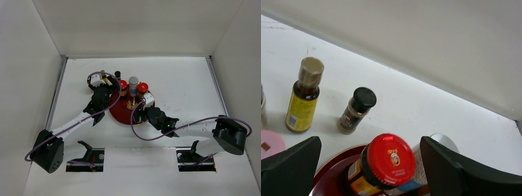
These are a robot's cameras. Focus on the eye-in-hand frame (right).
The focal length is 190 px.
Input: From this photo, how wide is the small black-capped bottle near 356,109? Tell me briefly.
Output: roughly 3.5 centimetres
Input: Depth-wise, which is further back, the small black-capped bottle near 356,109 or the slim yellow bottle near 304,97? Tell me briefly.
Output: the small black-capped bottle
Input: Is the slim yellow bottle near 304,97's width under 5.4 centimetres?
Output: Yes
Input: Work out how far the red-capped jar near 388,161 is from the camera's viewpoint. Answer in a sentence.
Output: The camera is 22.7 centimetres from the red-capped jar near 388,161.
